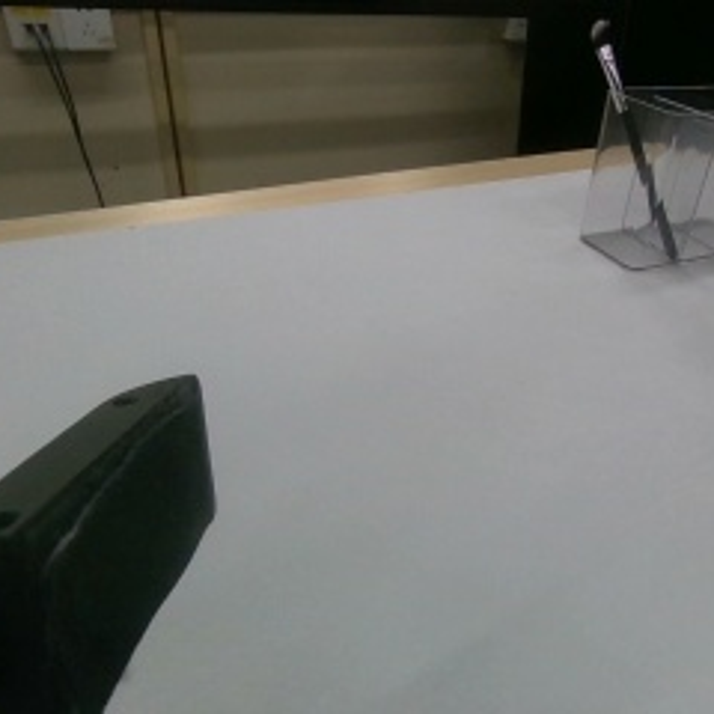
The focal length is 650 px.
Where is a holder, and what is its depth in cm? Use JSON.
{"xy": [712, 150], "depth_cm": 38.8}
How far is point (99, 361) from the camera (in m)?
0.291
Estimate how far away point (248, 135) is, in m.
1.498
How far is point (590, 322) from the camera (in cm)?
35.8
